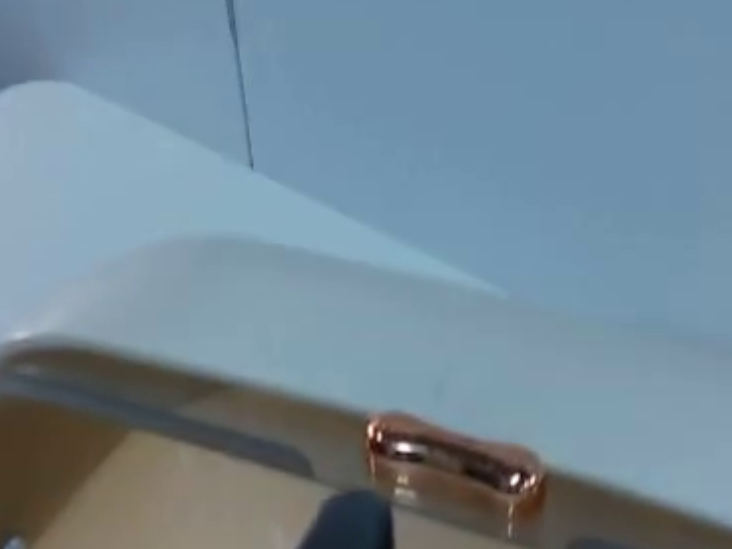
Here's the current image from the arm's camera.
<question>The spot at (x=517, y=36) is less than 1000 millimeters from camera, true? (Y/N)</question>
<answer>Y</answer>
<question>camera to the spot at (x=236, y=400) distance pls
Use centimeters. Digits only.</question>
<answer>36.1</answer>
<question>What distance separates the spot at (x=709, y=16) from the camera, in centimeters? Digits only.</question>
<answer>53.6</answer>
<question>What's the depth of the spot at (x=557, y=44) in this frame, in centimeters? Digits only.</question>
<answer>60.0</answer>
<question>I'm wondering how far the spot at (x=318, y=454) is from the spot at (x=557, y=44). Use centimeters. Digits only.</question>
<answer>32.1</answer>
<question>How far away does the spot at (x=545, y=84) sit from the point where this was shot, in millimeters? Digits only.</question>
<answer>619</answer>
